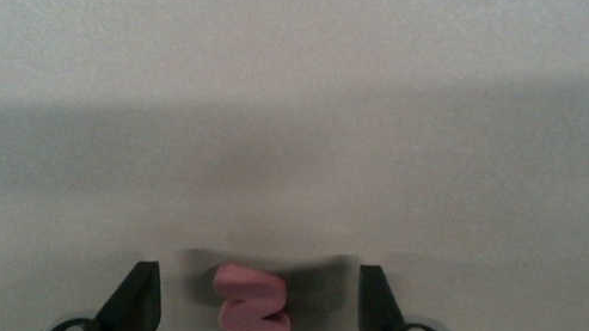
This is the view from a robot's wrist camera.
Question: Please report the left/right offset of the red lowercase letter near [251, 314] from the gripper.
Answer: 0.2 cm to the left, approximately.

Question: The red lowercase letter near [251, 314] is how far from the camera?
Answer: 15.9 cm, roughly.

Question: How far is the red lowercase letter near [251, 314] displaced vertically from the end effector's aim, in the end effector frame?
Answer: A correction of 0.4 cm down.

